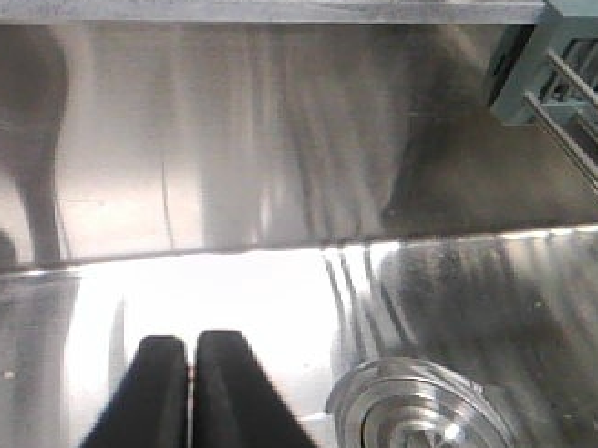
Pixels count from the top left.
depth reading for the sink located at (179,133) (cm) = 53.8
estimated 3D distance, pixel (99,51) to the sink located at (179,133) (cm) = 8.3
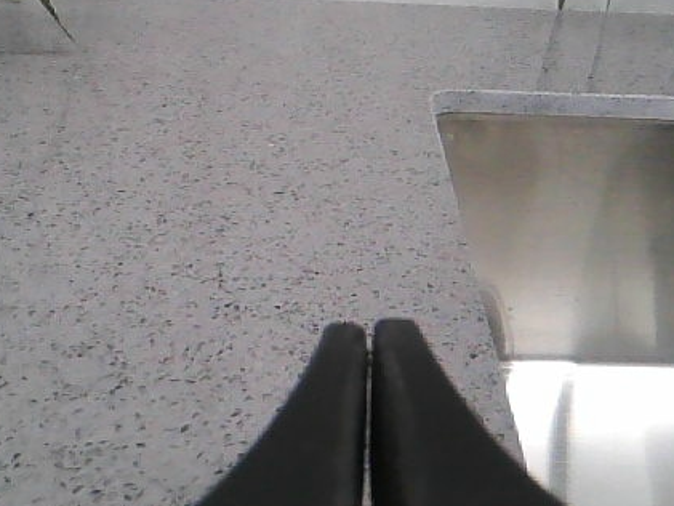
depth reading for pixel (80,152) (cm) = 38.0
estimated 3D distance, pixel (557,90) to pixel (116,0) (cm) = 33.0
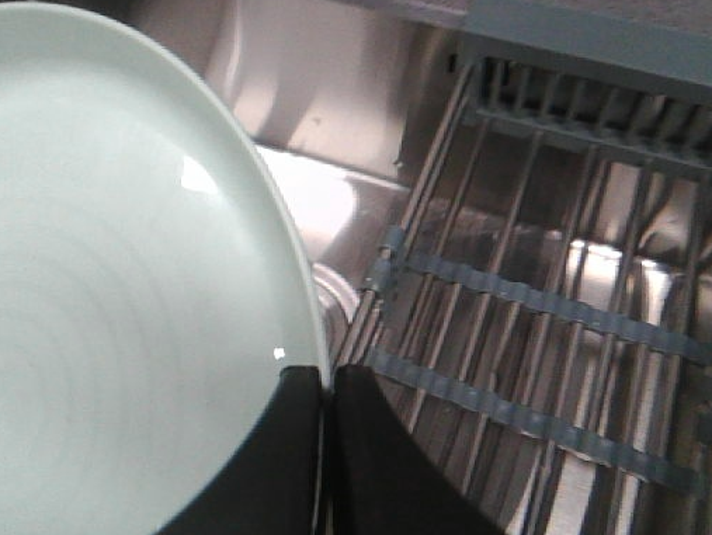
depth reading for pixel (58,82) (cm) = 17.4
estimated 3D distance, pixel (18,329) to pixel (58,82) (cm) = 6.3
